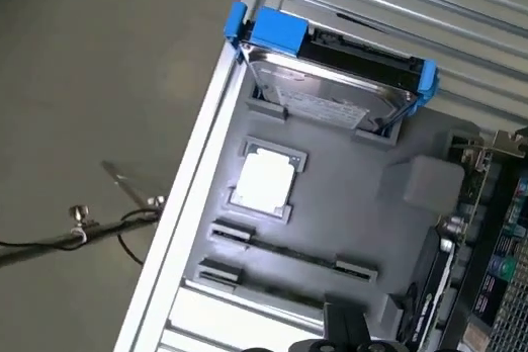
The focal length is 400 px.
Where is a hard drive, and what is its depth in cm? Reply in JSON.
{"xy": [331, 80], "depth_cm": 21.1}
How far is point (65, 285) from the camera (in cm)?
119.3
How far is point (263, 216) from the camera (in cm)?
34.0
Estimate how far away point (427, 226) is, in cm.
34.8
